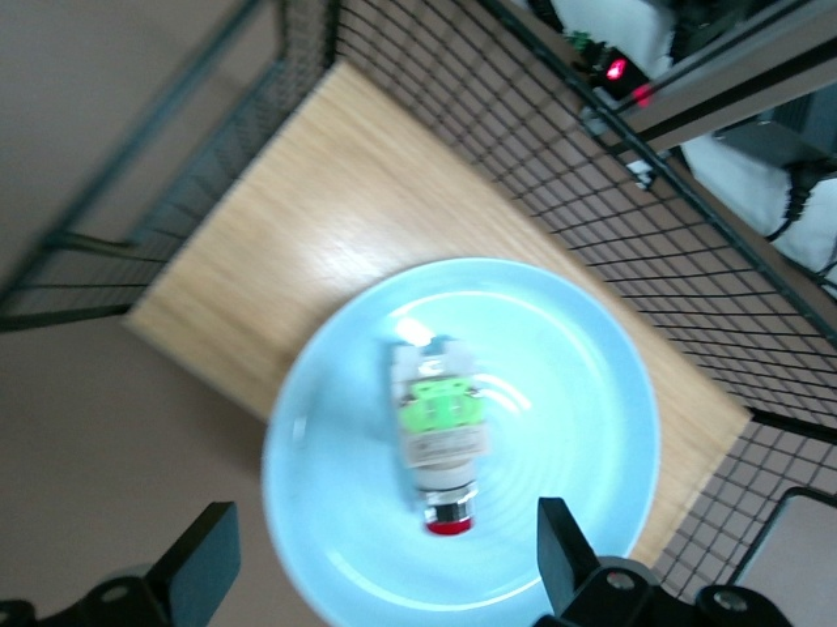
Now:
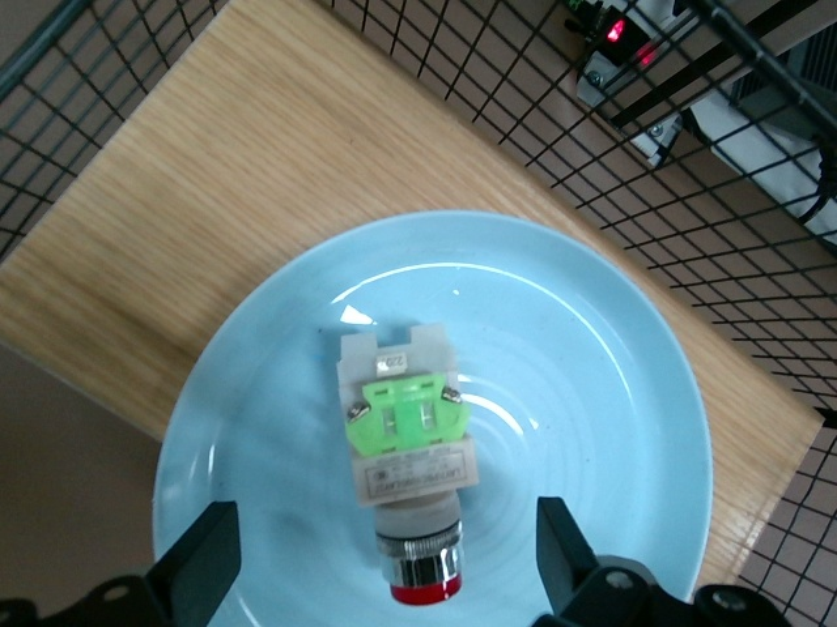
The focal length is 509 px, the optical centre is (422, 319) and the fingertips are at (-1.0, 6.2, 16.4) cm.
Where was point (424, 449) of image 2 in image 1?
[453, 429]
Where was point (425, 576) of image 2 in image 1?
[448, 517]
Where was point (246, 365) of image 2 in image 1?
[325, 365]
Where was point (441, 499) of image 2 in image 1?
[463, 464]
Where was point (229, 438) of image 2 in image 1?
[313, 415]
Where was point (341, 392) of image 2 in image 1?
[395, 387]
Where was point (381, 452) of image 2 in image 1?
[423, 430]
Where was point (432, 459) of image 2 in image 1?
[458, 436]
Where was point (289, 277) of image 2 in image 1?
[358, 305]
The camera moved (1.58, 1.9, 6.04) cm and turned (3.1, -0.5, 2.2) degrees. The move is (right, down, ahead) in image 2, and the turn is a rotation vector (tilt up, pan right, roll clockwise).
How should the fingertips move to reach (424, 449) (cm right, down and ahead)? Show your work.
Same point in image 1: (453, 429)
Lens distortion: small
Corrected for the turn = (453, 429) rotated by (-3.1, 0.5, -2.2) degrees = (463, 457)
Shift in x = 463 - 424 = 39 px
Pixels from centre = 463 - 422 = 41 px
Depth = (focal length · move right - pixels from centre · move ahead) / shift = (509 · 1.58 - 41 · 6.04) / 39 = (804.22 - 247.64) / 39 = 556.58 / 39 = 14.3 cm
Right of the camera = (x - centre x) · depth / focal length = (424 - 422) · 14.3 / 509 = 0.1 cm
Down from the camera = (y - centre y) · depth / focal length = (449 - 319) · 14.3 / 509 = 3.7 cm
Offset = (right, down, depth) - fingertips = (0.1, 3.7, 14.3) - (-1.0, 6.2, 16.4) = (1.1, -2.5, -2.1) cm
Between the fingers? no
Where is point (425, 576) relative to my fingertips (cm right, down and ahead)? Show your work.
Same point in image 1: (448, 517)
Lens distortion: small
Corrected for the turn = (448, 517) rotated by (-3.1, 0.5, -2.2) degrees = (461, 548)
Shift in x = 461 - 425 = 36 px
Pixels from centre = 461 - 422 = 39 px
Depth = (focal length · move right - pixels from centre · move ahead) / shift = (509 · 1.58 - 39 · 6.04) / 36 = (804.22 - 235.56) / 36 = 568.66 / 36 = 15.8 cm
Right of the camera = (x - centre x) · depth / focal length = (425 - 422) · 15.8 / 509 = 0.1 cm
Down from the camera = (y - centre y) · depth / focal length = (576 - 319) · 15.8 / 509 = 8.0 cm
Offset = (right, down, depth) - fingertips = (0.1, 8.0, 15.8) - (-1.0, 6.2, 16.4) = (1.1, 1.8, -0.6) cm
Between the fingers? no
